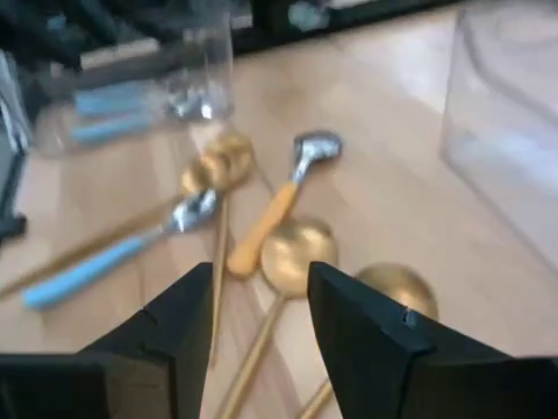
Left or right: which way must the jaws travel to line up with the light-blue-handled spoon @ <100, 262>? Measured against the claw, the light-blue-handled spoon @ <100, 262> lies left.
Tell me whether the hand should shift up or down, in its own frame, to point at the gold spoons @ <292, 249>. To aim directly at the gold spoons @ <292, 249>, the end effector must shift, in its own frame, down.
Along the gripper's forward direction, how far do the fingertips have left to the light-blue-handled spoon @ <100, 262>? Projected onto the approach axis, the distance from the fingertips to the light-blue-handled spoon @ <100, 262> comes to 14.7 cm.
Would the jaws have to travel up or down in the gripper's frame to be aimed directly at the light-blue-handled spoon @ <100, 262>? For pointing at the light-blue-handled spoon @ <100, 262>, the required vertical shift in gripper coordinates is down.
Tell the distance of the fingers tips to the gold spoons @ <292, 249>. Distance from the claw tips to the gold spoons @ <292, 249> is estimated at 13.0 cm.
